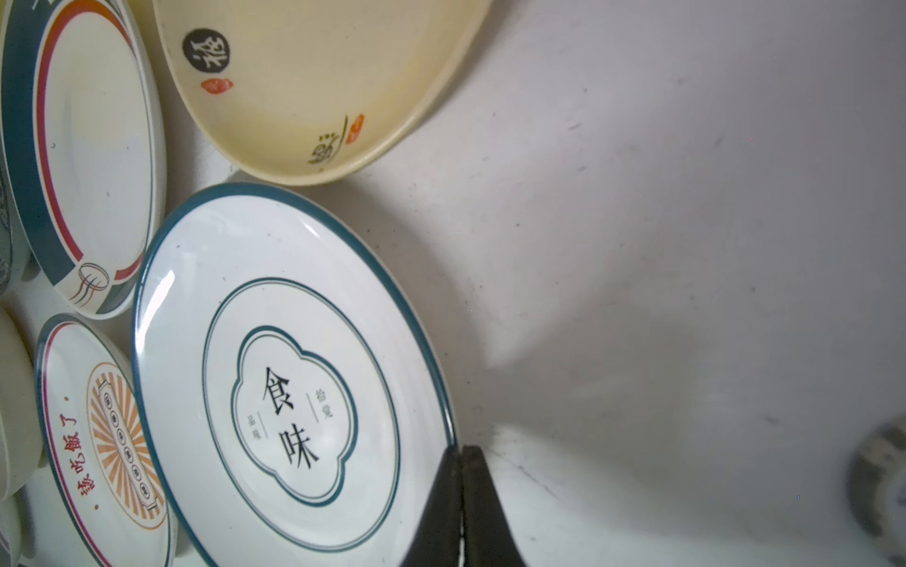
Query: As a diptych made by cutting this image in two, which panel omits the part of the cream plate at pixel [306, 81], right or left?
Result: right
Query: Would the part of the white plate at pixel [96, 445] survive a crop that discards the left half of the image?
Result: no
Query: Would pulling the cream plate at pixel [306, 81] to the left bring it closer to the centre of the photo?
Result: no
